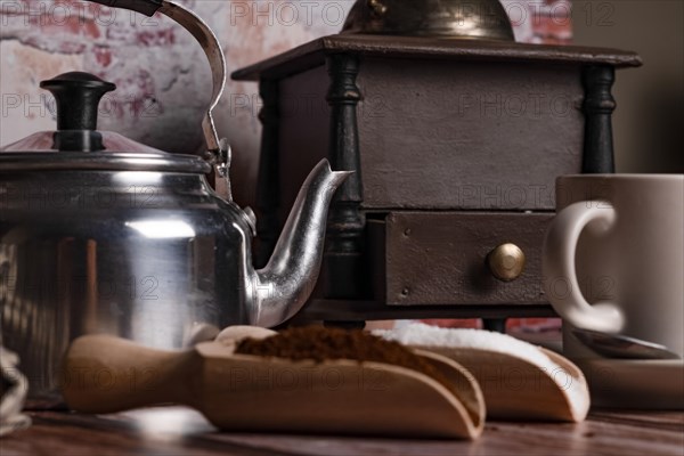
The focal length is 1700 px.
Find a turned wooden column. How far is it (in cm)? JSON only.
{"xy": [351, 190], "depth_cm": 87.6}
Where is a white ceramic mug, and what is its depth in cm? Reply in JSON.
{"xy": [618, 257], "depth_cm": 62.5}
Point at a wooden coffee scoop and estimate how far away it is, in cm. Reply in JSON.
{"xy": [275, 390], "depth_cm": 56.4}
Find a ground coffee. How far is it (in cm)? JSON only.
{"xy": [338, 349], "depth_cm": 57.4}
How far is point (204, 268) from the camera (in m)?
0.646
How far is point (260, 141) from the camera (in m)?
1.034
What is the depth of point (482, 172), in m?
0.913
